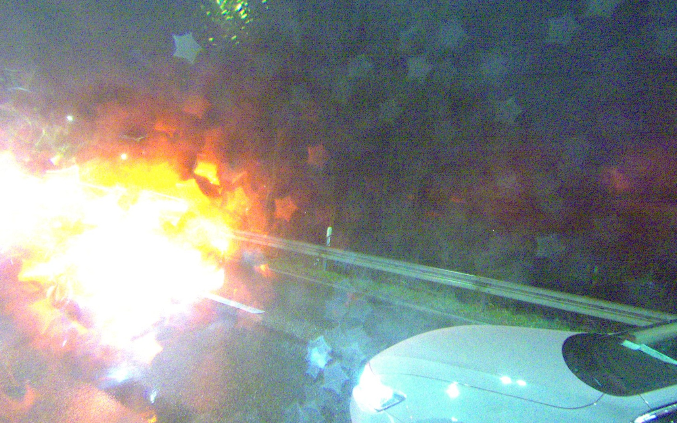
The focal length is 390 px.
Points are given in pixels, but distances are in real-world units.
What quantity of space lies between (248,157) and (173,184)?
6.60 m

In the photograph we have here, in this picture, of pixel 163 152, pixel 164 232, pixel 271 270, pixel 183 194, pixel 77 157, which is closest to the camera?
pixel 164 232

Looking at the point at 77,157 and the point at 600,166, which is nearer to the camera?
the point at 600,166

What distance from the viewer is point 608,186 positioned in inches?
536

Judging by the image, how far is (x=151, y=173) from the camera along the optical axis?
22.2 metres

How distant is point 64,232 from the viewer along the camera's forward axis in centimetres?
449

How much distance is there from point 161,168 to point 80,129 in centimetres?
1815

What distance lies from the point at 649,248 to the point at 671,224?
128 cm

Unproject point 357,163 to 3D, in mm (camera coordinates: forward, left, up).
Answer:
(15462, -752, 1839)

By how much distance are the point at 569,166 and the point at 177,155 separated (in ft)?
80.1

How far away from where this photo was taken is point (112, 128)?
3346cm

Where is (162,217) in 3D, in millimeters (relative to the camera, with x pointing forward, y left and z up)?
(5072, 2263, -74)

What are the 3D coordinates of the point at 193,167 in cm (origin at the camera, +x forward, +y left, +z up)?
(2338, 859, 248)

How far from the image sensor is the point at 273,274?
397 inches

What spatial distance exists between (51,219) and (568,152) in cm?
2836

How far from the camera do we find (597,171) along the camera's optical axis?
13447 mm

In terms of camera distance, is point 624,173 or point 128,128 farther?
point 128,128

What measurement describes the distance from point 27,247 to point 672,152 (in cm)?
1523

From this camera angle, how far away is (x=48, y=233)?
4.58m

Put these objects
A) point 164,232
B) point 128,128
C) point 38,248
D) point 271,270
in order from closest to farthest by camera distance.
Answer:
point 164,232
point 38,248
point 271,270
point 128,128

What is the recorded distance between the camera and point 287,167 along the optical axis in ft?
58.4

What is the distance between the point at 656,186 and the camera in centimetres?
1202

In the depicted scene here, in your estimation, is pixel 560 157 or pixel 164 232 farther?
pixel 560 157
